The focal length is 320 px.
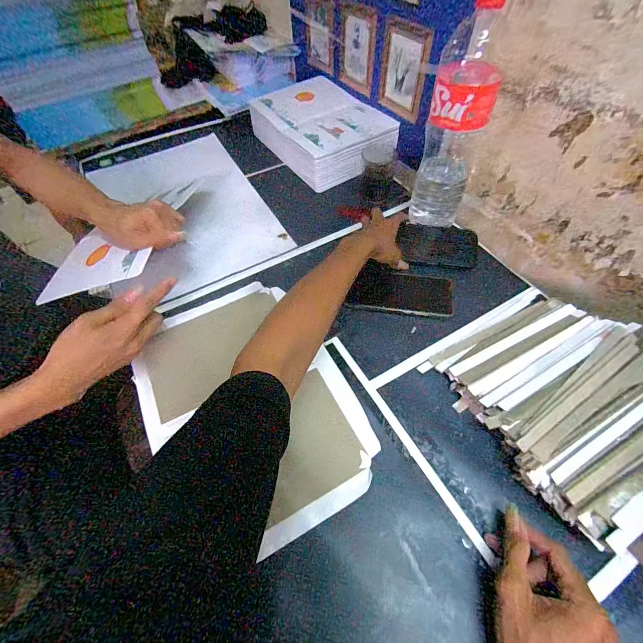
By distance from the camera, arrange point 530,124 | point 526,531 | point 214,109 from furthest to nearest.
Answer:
point 214,109 → point 530,124 → point 526,531

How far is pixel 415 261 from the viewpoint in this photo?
0.57 metres

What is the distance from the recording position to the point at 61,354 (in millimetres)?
350

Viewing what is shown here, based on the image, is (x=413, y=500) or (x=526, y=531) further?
(x=413, y=500)

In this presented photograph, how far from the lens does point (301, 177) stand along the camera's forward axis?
699 millimetres

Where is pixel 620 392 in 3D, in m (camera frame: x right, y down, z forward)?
(0.346, 0.082, 0.371)

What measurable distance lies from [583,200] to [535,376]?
283 millimetres

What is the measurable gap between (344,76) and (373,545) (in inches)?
36.69

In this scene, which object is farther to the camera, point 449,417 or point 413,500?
point 449,417

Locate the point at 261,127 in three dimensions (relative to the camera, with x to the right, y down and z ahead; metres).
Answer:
(-0.144, -0.467, 0.774)

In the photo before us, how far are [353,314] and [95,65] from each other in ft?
2.63

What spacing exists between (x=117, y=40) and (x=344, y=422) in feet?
3.10

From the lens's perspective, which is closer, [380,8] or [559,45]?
[559,45]

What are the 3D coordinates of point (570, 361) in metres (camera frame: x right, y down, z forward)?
(0.307, 0.049, 0.396)

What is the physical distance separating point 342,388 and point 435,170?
1.306 feet

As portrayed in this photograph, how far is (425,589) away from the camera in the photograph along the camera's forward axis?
0.32 m

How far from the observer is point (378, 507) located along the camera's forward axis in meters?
0.36

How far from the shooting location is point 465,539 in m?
0.34

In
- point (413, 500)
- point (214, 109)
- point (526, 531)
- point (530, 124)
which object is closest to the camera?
point (526, 531)

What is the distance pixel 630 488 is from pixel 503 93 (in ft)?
1.78

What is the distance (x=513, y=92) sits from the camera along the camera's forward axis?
47.9cm

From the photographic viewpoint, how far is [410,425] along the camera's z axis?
0.41m

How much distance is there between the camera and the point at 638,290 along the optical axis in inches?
18.27
